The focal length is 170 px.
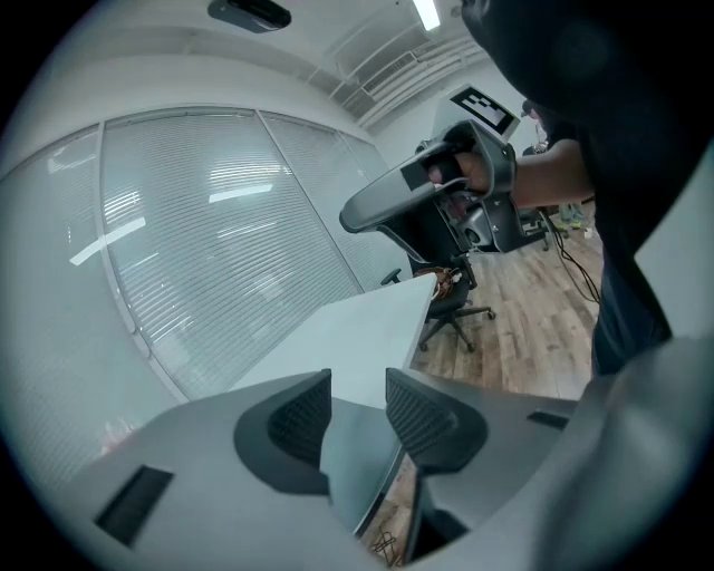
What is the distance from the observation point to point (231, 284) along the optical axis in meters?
0.604

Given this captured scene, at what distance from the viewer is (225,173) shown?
643 millimetres

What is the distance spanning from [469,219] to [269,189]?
3.443ft

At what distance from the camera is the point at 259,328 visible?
2.122 ft

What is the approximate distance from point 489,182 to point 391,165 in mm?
3019

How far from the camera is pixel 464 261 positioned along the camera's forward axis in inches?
37.23

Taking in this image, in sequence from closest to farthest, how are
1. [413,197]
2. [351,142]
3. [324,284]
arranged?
1. [413,197]
2. [324,284]
3. [351,142]

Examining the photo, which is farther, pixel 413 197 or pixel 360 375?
pixel 360 375

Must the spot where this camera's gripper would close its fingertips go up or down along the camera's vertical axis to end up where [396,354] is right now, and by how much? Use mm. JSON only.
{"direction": "down", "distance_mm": 66}

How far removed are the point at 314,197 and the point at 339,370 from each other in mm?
1095

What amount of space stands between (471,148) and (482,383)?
1.117 m

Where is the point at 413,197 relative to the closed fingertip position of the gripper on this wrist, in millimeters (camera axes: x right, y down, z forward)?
(32, -119, 3)

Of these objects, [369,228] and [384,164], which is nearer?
[369,228]

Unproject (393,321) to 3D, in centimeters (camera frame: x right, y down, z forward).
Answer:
(8.1, 8.4, 38.5)

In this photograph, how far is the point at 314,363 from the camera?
15.51 inches

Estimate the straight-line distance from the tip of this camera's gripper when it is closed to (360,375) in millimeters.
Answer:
198

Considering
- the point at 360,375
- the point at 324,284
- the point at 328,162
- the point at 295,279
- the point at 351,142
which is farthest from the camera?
the point at 351,142

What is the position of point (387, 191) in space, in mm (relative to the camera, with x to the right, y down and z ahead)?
(22, -72, 117)

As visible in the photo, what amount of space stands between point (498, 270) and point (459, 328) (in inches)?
40.08

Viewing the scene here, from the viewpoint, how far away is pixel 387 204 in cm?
12.0

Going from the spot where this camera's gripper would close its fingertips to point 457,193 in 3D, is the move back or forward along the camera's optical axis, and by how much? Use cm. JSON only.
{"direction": "forward", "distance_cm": 2.4}

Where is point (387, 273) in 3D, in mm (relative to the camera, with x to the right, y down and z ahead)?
(253, -108, 1456)

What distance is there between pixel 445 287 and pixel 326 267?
0.768 m

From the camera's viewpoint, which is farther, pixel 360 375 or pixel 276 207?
pixel 276 207

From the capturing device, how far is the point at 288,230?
33.93 inches

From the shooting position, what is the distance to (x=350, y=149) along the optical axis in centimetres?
164.7

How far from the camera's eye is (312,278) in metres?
0.907
